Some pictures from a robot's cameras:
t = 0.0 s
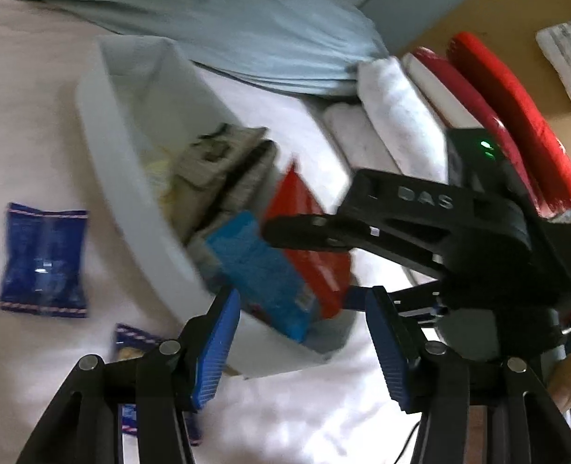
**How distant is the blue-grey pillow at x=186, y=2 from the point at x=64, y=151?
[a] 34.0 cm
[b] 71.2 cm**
a

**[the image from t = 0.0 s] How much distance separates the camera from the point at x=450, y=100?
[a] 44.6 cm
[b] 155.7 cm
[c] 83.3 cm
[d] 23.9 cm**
a

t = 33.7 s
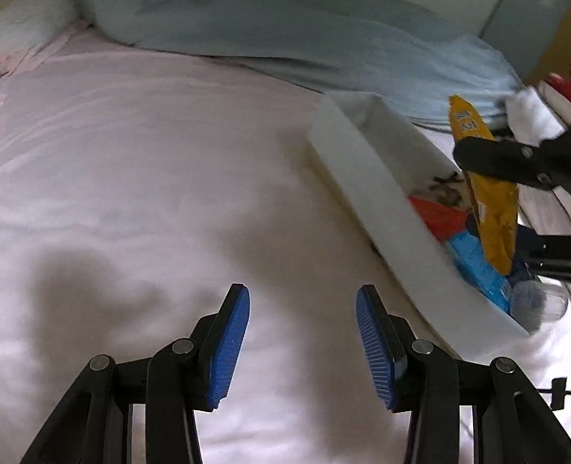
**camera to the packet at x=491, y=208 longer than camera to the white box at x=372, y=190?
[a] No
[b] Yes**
a

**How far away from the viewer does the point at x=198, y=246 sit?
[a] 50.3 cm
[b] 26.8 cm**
b

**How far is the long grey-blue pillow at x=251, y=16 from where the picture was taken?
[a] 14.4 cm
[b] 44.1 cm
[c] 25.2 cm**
b

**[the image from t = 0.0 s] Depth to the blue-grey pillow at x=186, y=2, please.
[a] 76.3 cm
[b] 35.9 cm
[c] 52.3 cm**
b

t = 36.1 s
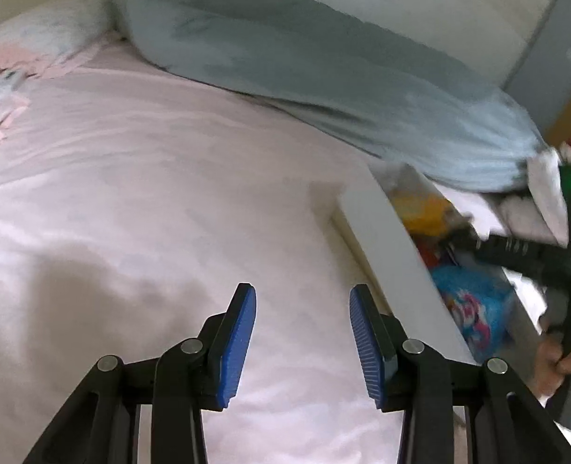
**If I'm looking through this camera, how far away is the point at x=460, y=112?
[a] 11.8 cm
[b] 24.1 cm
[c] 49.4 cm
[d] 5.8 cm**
c

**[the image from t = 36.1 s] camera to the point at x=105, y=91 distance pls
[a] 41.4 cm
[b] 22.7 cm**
a

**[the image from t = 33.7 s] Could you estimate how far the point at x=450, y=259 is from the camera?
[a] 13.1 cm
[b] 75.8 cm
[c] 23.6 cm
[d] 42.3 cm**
c

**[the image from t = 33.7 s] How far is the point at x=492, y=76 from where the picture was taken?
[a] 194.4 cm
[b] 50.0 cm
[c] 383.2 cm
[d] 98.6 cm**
b

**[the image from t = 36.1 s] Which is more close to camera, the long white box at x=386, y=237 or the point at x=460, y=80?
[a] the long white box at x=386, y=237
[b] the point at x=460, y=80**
a

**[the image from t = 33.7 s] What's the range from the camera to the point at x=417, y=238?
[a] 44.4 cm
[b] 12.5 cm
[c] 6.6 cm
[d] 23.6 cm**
d

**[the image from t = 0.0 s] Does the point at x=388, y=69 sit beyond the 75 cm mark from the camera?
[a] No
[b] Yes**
a

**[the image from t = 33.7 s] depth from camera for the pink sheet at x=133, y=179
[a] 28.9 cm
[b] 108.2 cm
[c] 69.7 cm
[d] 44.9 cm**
a

